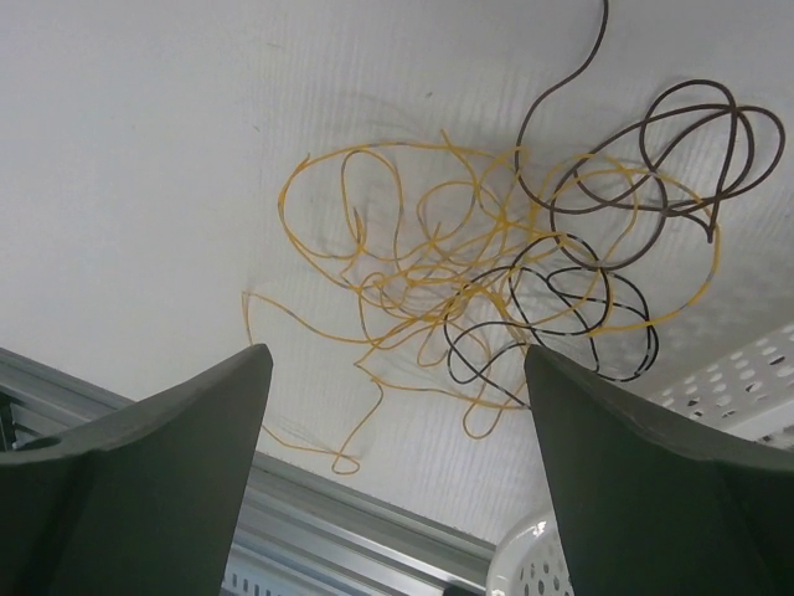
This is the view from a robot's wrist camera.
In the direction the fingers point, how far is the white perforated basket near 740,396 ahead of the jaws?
5 mm

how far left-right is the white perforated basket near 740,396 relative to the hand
134 mm right

